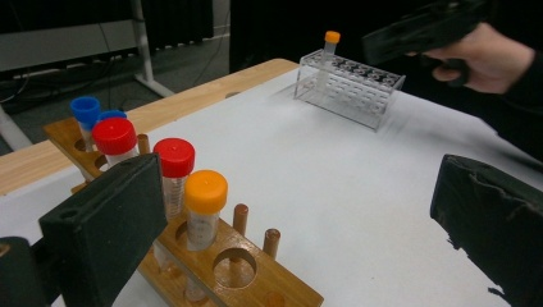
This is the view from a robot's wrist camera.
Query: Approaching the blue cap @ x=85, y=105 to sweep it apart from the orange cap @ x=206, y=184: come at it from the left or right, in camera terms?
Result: right
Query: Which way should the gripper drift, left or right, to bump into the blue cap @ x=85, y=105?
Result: left
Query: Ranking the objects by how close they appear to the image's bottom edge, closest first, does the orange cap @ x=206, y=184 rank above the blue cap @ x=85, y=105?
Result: yes
